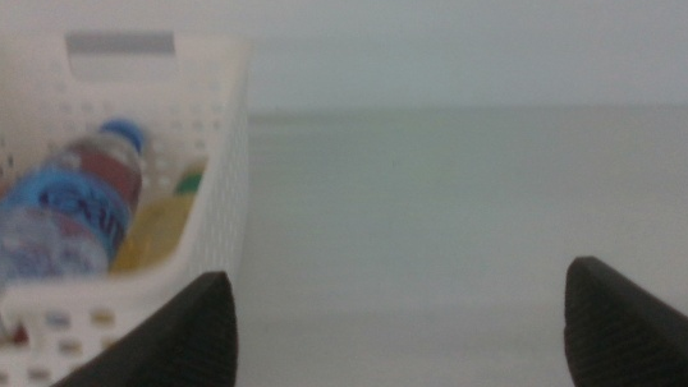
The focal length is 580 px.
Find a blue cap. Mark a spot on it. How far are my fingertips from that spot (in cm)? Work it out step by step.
Where the fingertips would meet: pixel (407, 307), depth: about 11.9 cm
Blue cap: pixel (123, 127), depth: about 41.9 cm
Ahead = object depth - fingertip depth = 41.9 - 11.9 = 30.0 cm
Right of the fingertips: about -19.4 cm
Down from the fingertips: about -5.3 cm
Distance = sqrt(ahead^2 + right^2 + down^2) = sqrt(30.0^2 + (-19.4)^2 + (-5.3)^2) = 36.1 cm
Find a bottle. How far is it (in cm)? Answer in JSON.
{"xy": [54, 225], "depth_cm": 28.1}
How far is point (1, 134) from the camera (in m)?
0.408
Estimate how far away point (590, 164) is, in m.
0.586
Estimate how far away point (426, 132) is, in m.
0.636
